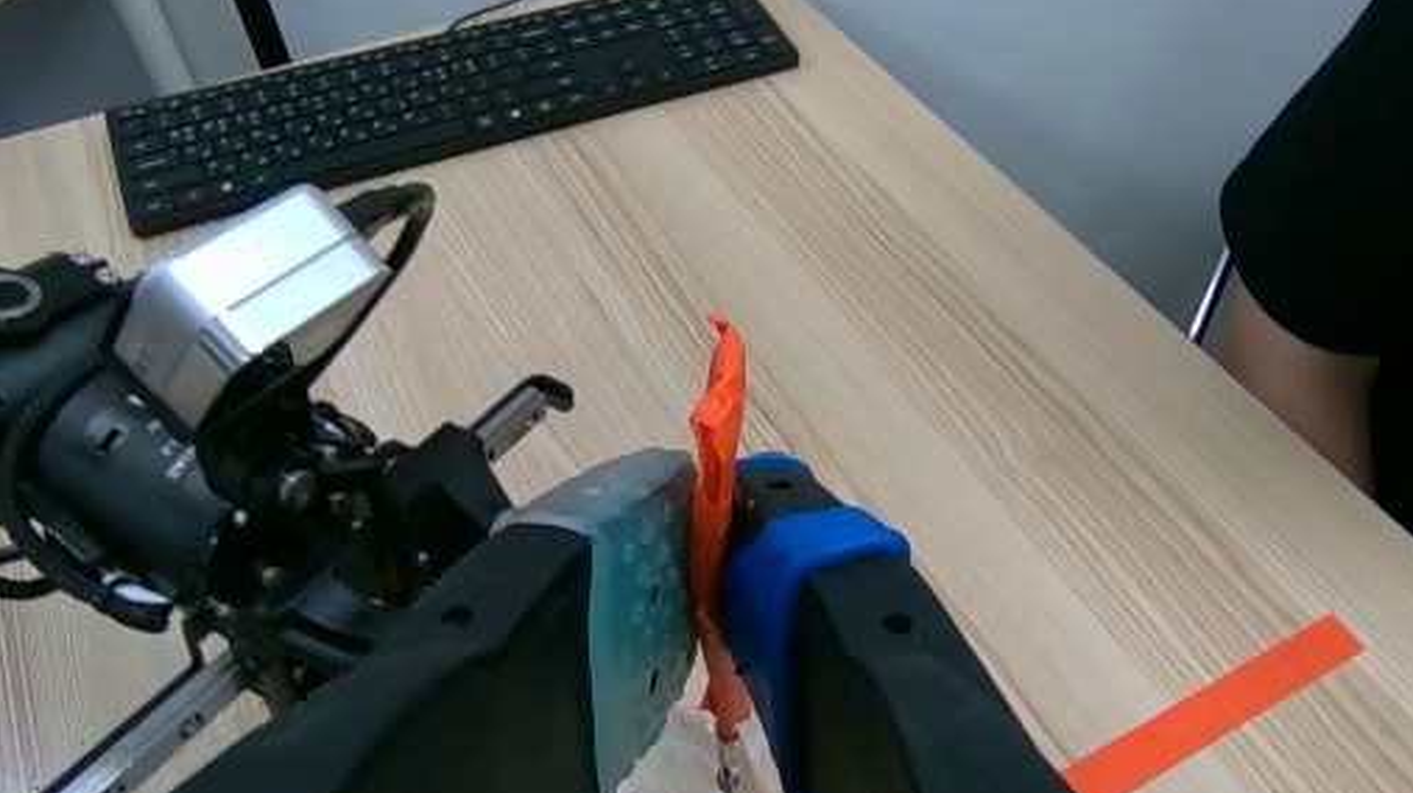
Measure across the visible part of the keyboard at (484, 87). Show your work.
Actual size ≈ 42.0 cm
Edges: (117, 176), (768, 19)
Size in the image = √((768 − 117)² + (176 − 19)²) = 670 px
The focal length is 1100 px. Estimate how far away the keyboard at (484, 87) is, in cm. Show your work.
Distance = focal length × actual size ÷ size in the image = 1100 × 42.0 ÷ 670 = 69.0 cm
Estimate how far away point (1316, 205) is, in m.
0.546
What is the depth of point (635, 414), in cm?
54.2
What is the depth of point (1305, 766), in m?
0.428
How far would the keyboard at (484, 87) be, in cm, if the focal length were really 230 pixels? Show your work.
Distance = focal length × actual size ÷ size in the image = 230 × 42.0 ÷ 670 = 14.4 cm
